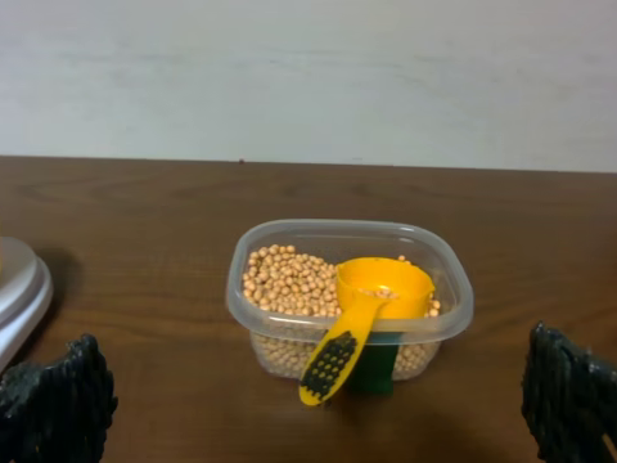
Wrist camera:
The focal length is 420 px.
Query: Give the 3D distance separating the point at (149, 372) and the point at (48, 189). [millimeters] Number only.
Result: 341
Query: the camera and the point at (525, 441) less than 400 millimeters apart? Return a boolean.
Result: true
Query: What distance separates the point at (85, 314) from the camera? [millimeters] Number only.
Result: 334
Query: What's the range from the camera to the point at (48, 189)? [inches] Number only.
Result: 20.1
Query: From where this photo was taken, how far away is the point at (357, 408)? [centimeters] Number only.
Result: 27.3
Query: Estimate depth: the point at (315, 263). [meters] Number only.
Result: 0.323
